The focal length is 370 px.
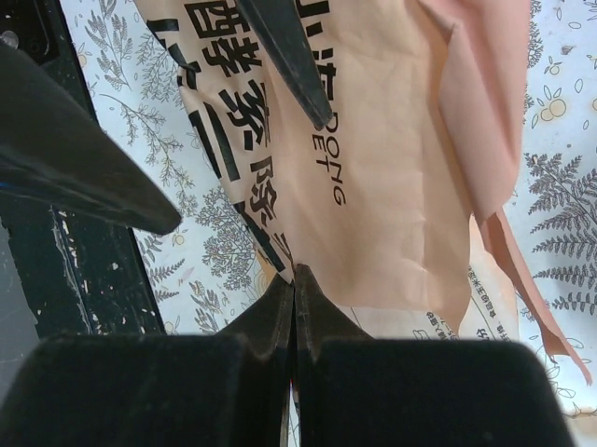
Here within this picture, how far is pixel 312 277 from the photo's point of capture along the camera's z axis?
130mm

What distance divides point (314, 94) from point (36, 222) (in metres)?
0.330

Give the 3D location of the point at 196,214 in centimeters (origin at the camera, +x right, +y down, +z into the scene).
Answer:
(-8.1, -1.0, 29.1)

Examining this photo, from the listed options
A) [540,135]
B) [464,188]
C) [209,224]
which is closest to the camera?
[464,188]

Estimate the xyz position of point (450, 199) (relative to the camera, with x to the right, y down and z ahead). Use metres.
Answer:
(0.047, -0.009, 0.114)

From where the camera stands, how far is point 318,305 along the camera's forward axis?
10.1 centimetres

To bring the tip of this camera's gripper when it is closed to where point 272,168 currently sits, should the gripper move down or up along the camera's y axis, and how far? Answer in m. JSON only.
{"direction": "up", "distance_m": 0.040}

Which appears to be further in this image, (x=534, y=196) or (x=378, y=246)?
(x=534, y=196)

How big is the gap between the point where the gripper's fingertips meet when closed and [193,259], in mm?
167

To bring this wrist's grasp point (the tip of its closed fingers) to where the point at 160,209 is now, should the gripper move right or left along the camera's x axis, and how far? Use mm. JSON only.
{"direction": "left", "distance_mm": 41}

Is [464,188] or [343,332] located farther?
[464,188]

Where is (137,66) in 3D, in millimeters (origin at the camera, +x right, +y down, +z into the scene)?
(-131, -131, 295)

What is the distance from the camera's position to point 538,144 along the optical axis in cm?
24.1

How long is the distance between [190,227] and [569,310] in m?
0.278

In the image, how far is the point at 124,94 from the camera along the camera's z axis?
0.981 feet

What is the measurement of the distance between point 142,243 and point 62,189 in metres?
0.229

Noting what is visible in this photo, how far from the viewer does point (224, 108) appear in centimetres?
11.4

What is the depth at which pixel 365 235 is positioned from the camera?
13.1cm

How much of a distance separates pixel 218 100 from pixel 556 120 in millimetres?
233

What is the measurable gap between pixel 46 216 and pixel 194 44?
28.7 cm

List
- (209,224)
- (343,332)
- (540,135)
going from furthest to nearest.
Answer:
(209,224)
(540,135)
(343,332)

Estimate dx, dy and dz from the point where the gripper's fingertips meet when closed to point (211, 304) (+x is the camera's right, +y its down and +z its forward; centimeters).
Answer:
(-6.9, 4.2, 14.3)

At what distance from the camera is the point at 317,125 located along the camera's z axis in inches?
4.06

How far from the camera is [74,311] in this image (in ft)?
1.044

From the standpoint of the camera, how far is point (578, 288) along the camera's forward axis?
24.0 centimetres

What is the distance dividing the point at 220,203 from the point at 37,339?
217mm

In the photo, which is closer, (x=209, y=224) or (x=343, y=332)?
(x=343, y=332)
